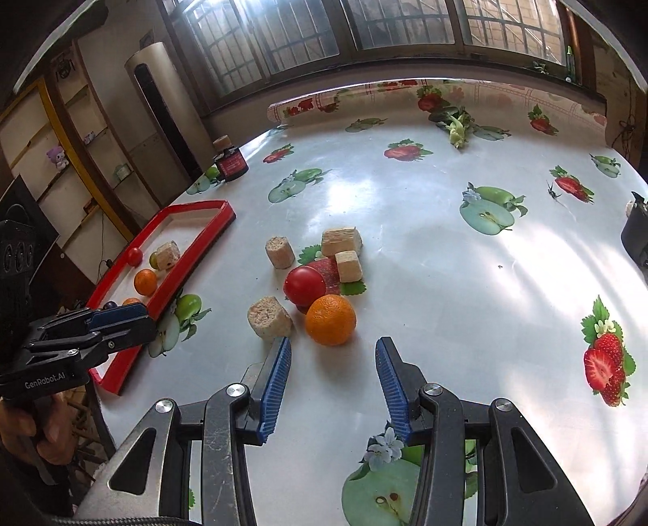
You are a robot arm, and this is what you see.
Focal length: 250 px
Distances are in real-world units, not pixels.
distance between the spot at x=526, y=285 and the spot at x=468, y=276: 5.3 centimeters
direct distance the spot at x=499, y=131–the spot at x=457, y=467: 52.2 centimeters
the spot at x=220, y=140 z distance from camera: 39.3 centimeters
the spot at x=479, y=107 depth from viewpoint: 37.8 centimeters
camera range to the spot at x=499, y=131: 33.0 centimeters
